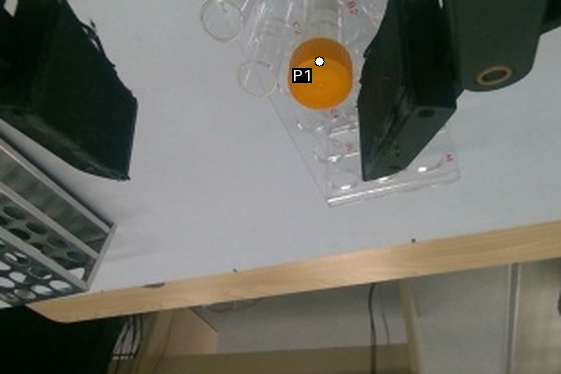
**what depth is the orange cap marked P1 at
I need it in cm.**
~11.9 centimetres.

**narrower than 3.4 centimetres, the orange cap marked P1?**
Yes.

